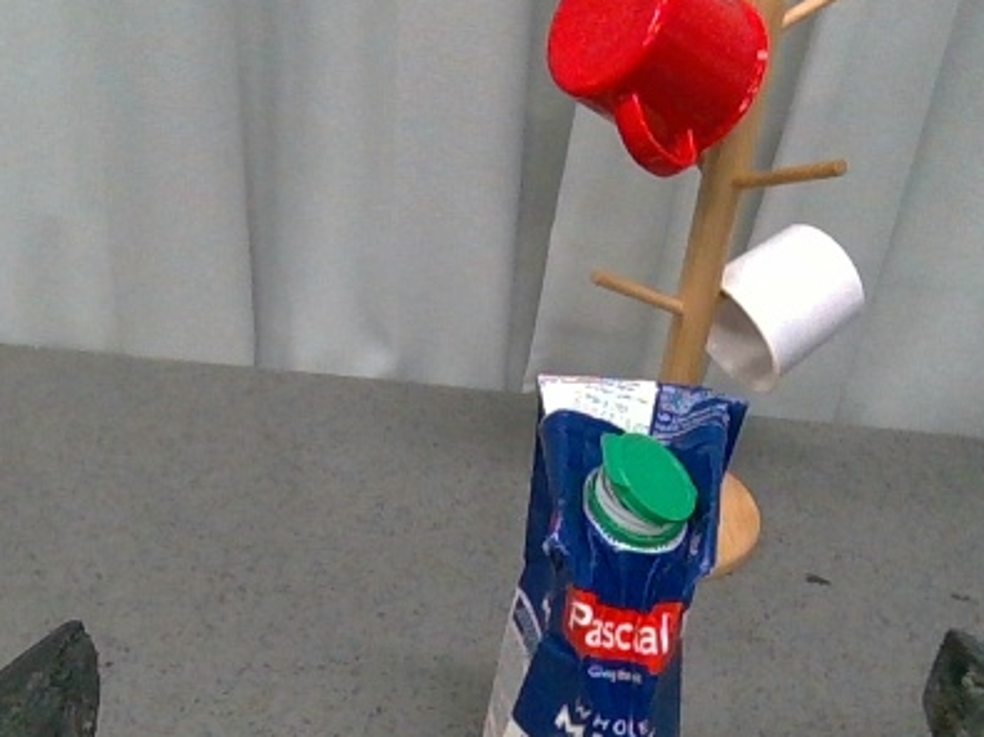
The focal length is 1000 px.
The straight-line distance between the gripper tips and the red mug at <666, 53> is 14.3 in.
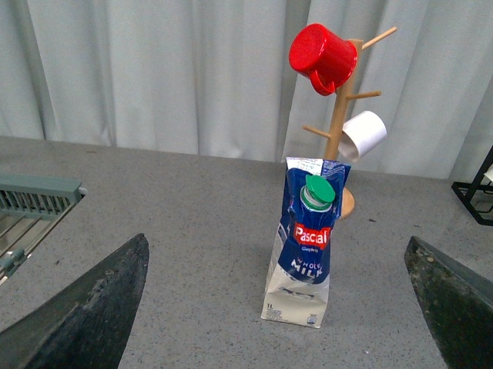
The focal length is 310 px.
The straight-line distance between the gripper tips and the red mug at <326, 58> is 14.3 in.
